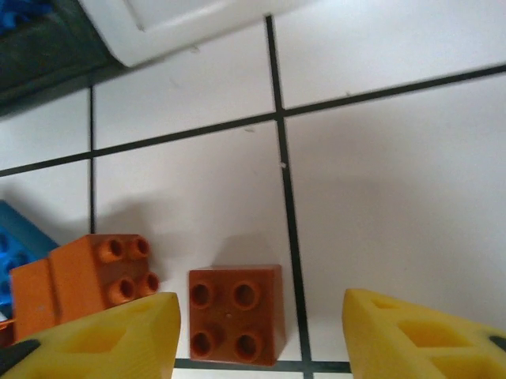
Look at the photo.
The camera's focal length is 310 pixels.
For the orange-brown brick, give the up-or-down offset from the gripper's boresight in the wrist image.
Down: 0.01 metres

